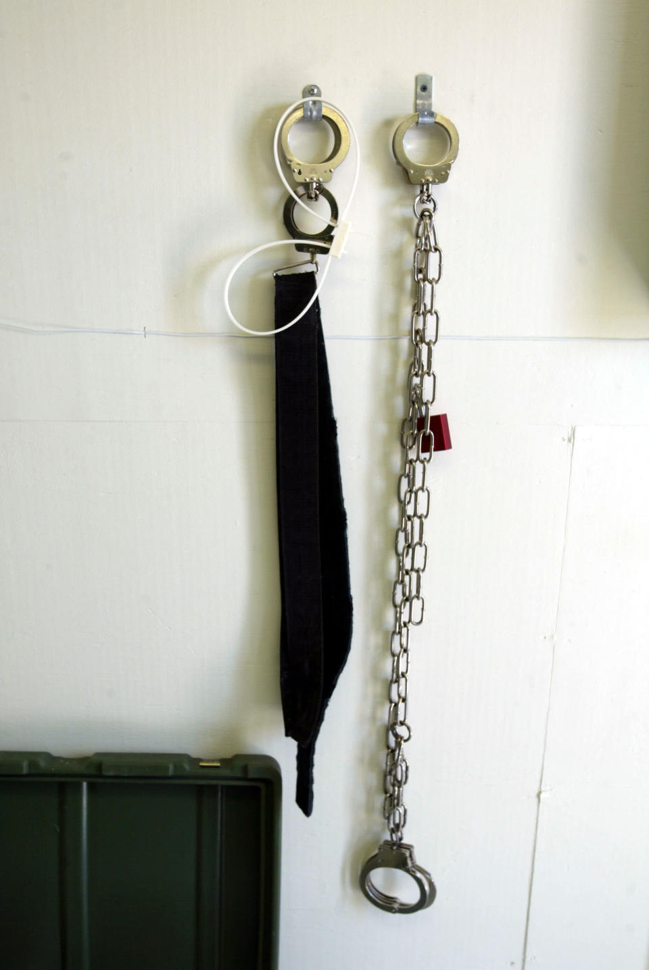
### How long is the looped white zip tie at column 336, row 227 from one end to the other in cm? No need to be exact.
approximately 28 cm

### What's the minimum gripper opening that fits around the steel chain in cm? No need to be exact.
approximately 3 cm

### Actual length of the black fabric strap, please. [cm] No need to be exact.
approximately 67 cm

